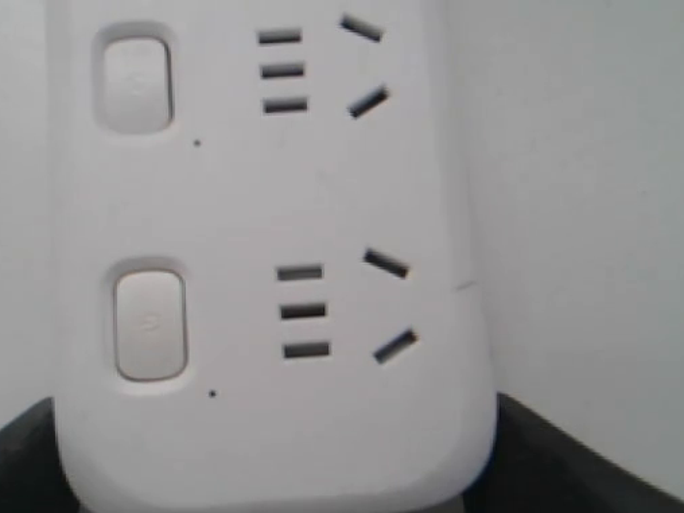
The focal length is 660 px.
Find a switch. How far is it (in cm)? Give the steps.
Pixel: (150, 296)
Opposite edges: (151, 271), (151, 380)
Span in the image = 380 - 271 = 109 px
True span ≈ 1.7 cm
Depth = focal length × true span / span in the image = 660 × 1.7 / 109 = 10.3 cm
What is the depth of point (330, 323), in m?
0.100
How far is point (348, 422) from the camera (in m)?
0.098
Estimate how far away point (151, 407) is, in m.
0.098
